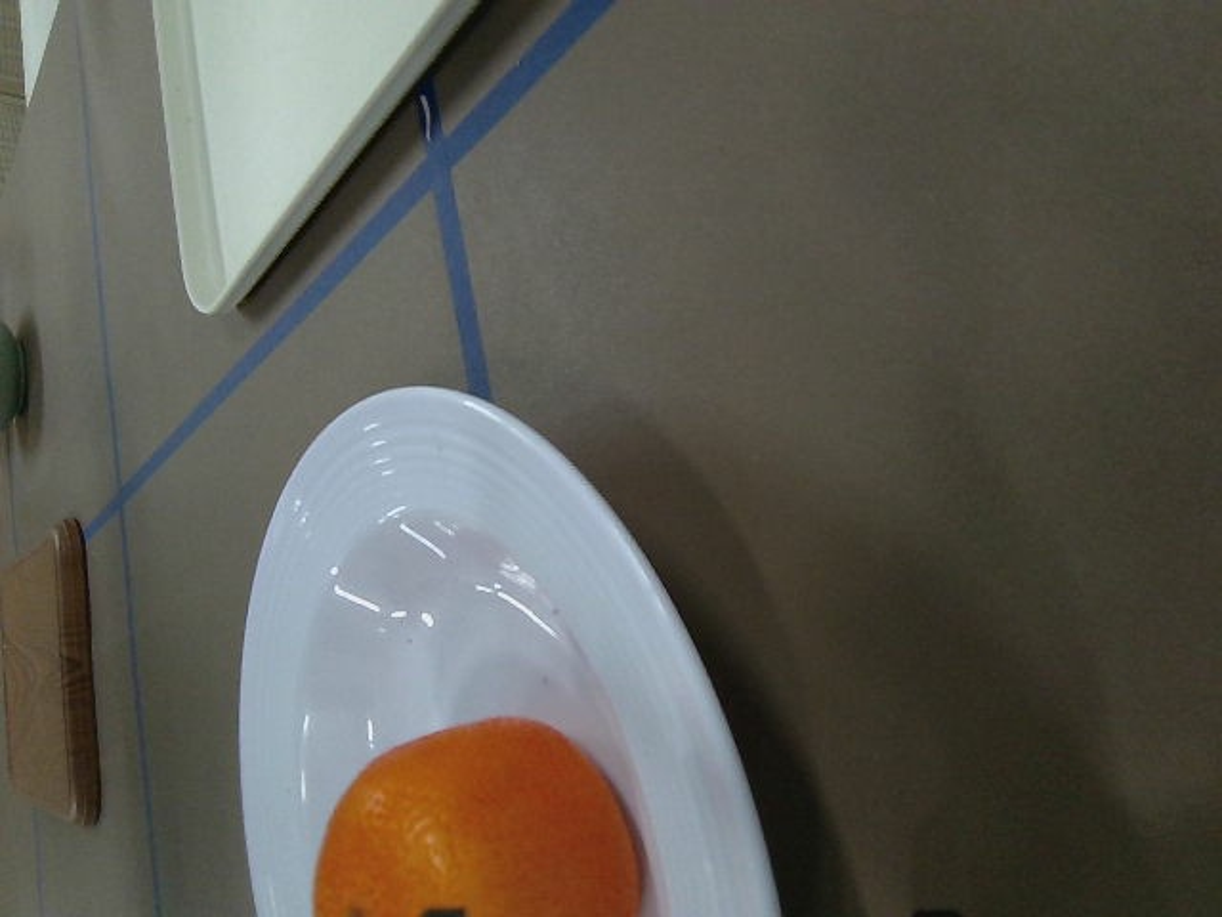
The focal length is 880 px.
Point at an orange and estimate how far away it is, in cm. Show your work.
Location: (489, 816)
Edges: (333, 817), (625, 817)
Size in the image = 625 - 333 = 292 px
True size: about 6.4 cm
Depth = focal length * true size / size in the image = 880 * 6.4 / 292 = 19.3 cm
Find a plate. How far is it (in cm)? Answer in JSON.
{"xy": [447, 581], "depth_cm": 24.1}
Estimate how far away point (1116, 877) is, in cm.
12.9
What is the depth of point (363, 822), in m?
0.183
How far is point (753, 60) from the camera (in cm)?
17.7
